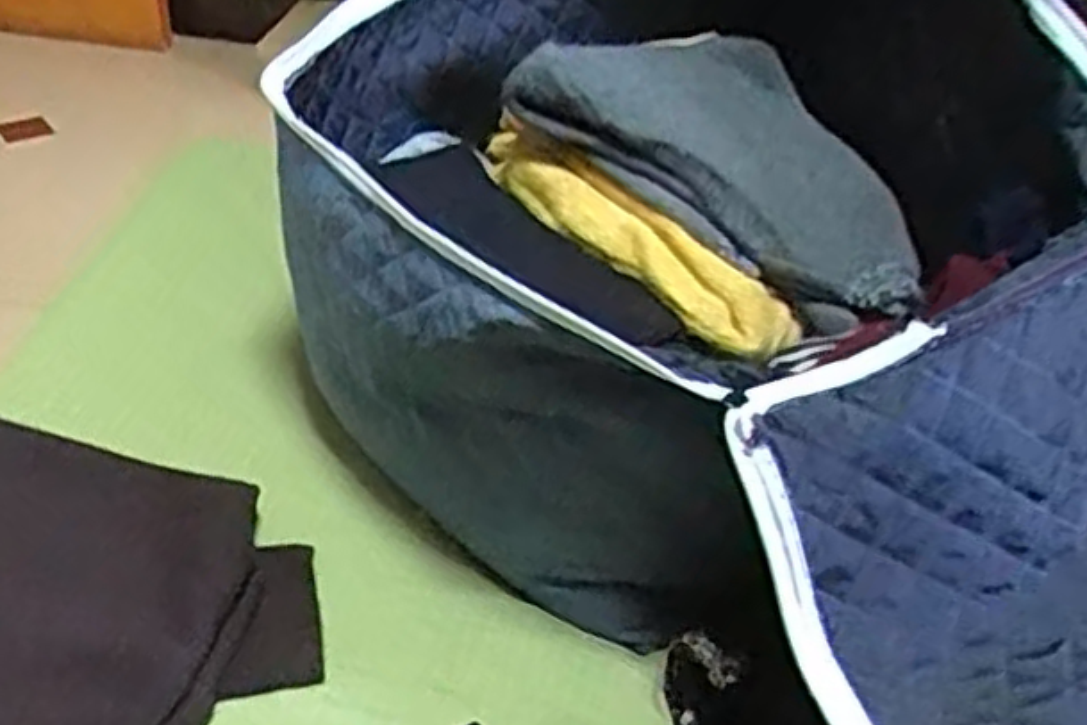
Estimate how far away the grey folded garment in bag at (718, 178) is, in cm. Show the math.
Opposite edges: (542, 43), (917, 305)
Physical size ≈ 37.7 cm
Size in pixels = √((917 − 542)² + (305 − 43)²) = 457 px
Focal length ≈ 1070 px
Depth = focal length × physical size / size in pixels = 1070 × 37.7 / 457 = 88.3 cm
